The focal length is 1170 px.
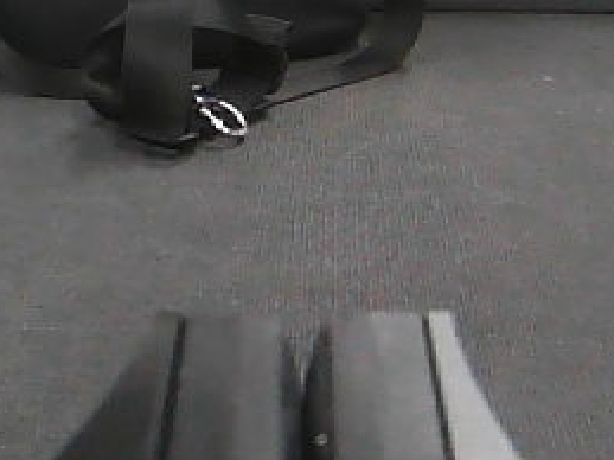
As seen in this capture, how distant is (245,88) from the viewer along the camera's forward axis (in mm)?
684

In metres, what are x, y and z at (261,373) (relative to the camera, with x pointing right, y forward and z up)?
(-0.004, 0.098, -0.011)

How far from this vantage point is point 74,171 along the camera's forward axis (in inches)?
24.01

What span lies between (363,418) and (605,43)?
77.3cm

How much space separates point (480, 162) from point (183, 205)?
0.531ft

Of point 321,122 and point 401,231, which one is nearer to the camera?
point 401,231

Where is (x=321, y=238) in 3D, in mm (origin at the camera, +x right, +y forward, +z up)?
(6, 540, -4)

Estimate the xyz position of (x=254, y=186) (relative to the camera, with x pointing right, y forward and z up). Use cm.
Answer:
(-2.6, 59.4, 2.2)

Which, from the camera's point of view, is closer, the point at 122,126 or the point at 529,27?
the point at 122,126

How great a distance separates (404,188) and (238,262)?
11.2cm

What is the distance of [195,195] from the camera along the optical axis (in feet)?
1.917

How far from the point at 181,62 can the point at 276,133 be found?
0.073 meters

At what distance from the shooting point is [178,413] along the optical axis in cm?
9.3

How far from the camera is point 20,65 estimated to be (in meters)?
0.732

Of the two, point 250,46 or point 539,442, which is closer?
point 539,442

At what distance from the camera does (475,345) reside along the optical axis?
0.460 m

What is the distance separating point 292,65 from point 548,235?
0.282m

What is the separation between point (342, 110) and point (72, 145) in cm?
16.0

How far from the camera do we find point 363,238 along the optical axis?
1.773 ft

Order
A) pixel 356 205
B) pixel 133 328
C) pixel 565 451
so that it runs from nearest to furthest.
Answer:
pixel 565 451, pixel 133 328, pixel 356 205

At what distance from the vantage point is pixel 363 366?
100mm

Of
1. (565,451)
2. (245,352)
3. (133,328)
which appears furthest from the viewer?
(133,328)

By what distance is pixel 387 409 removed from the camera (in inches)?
3.74
